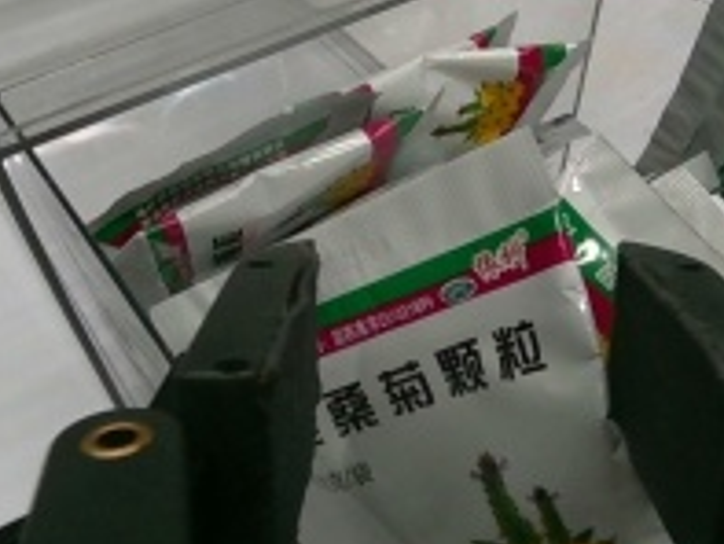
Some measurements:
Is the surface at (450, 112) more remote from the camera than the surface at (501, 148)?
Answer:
Yes
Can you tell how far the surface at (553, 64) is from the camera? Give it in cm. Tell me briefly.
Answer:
It's about 21.0 cm away.
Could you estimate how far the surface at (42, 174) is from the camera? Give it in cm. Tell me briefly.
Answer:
About 13.9 cm.
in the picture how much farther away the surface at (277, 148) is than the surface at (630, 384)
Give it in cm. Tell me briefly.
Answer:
It's 8.8 cm farther away.
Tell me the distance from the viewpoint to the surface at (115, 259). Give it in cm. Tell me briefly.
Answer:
Close to 16.4 cm.
